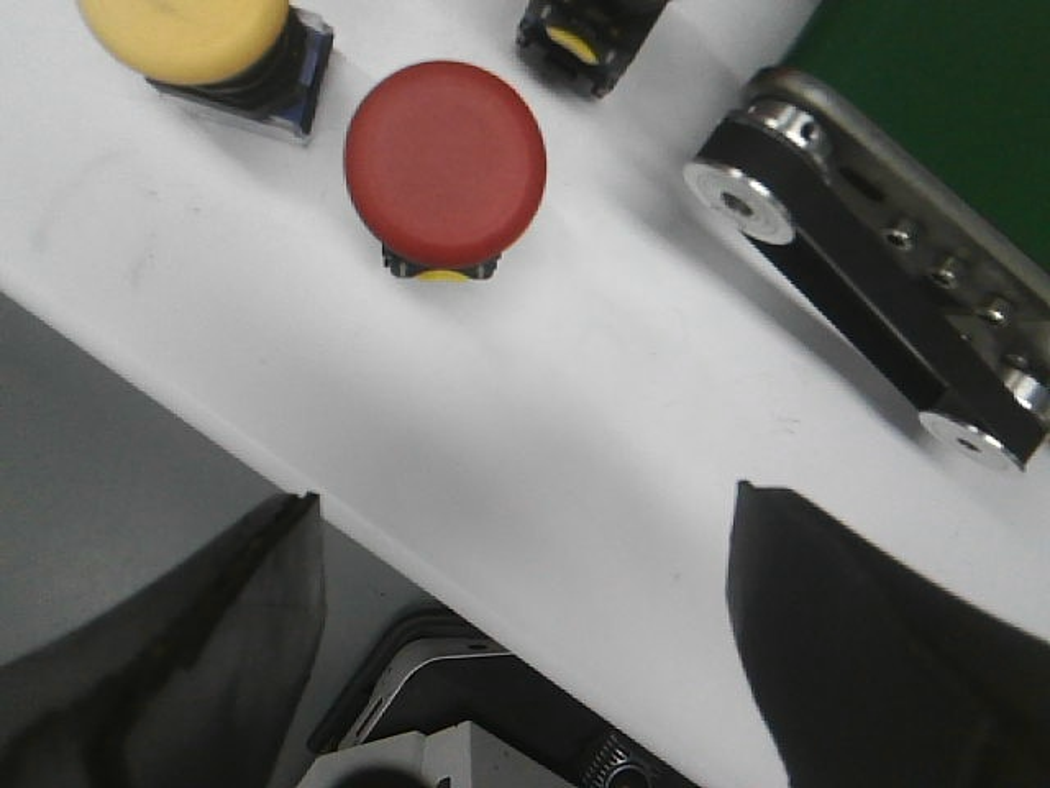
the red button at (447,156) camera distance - 150 mm
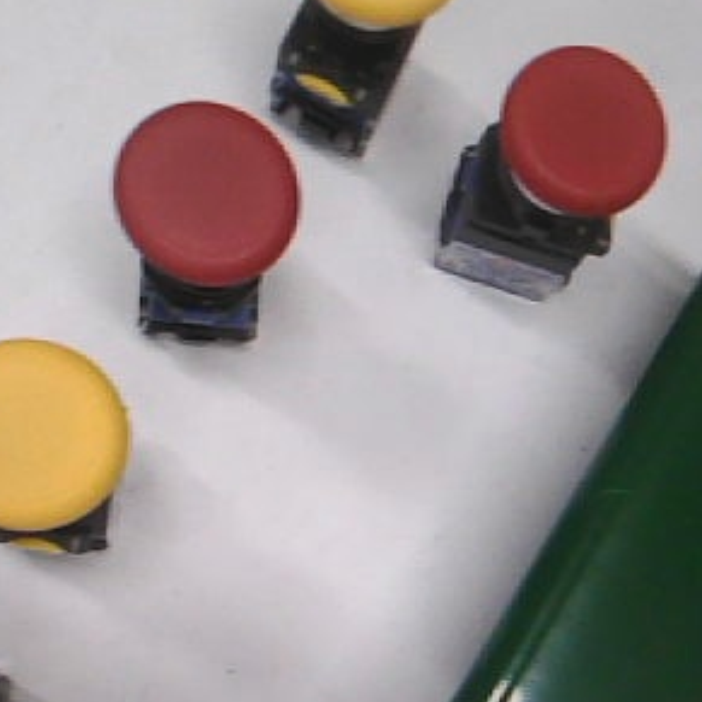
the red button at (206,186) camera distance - 244 mm
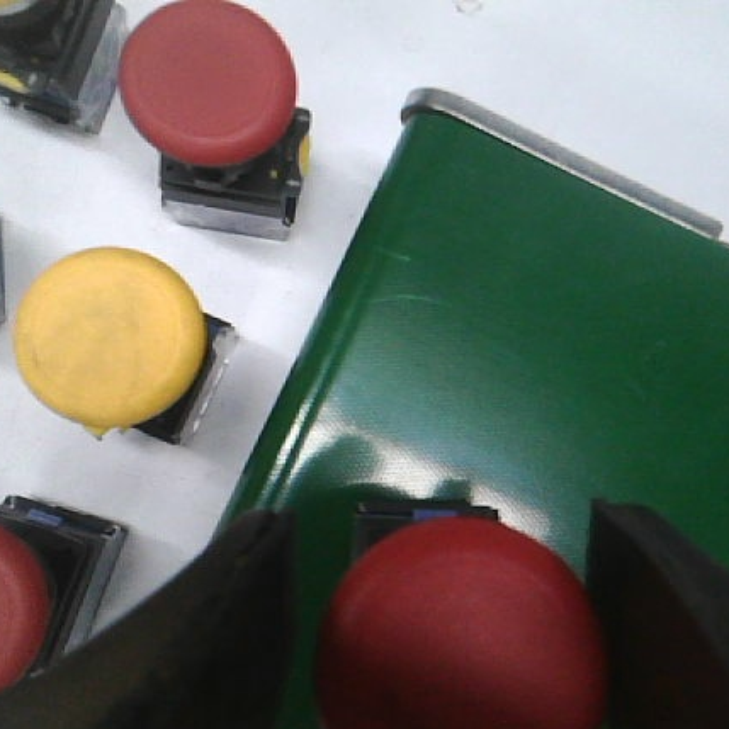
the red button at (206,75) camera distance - 184 mm
